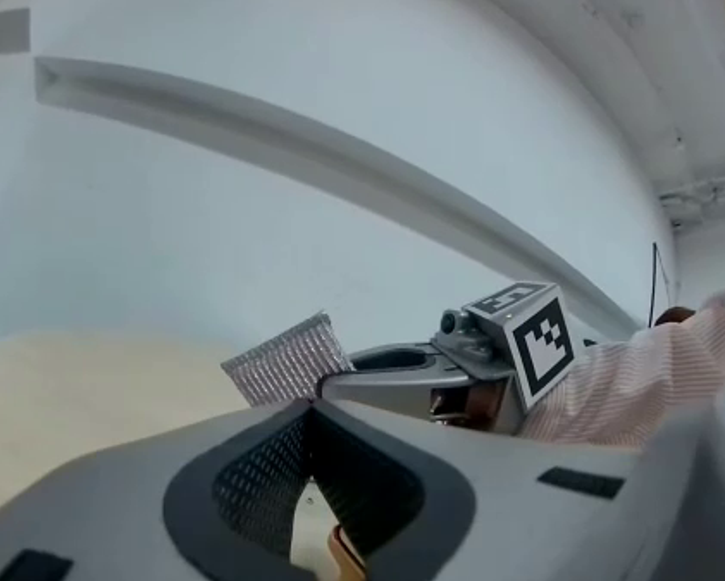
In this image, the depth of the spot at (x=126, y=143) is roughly 60.8 cm.
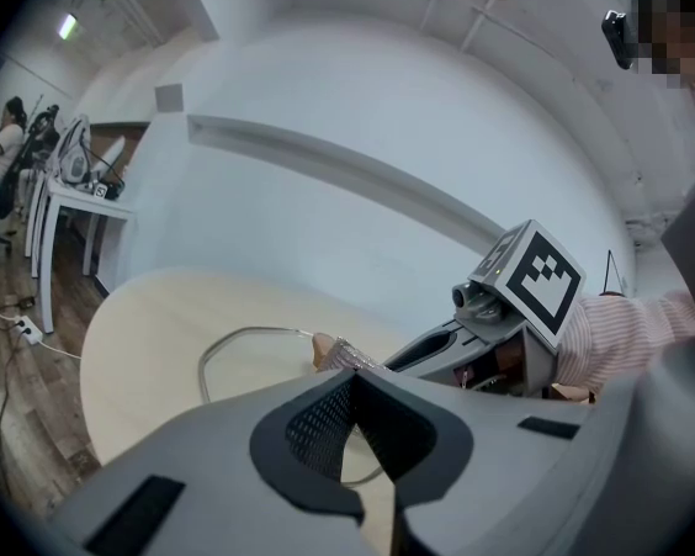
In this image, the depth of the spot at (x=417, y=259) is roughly 99.5 cm.
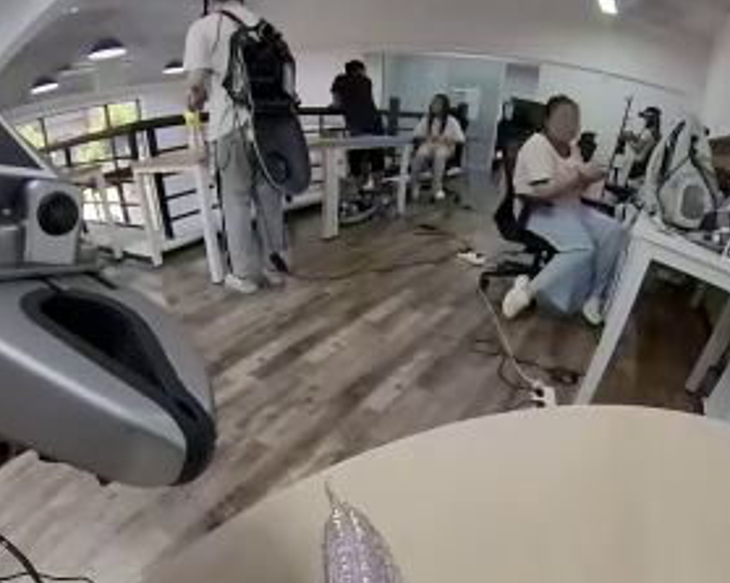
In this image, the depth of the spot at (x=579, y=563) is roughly 17.7 cm.
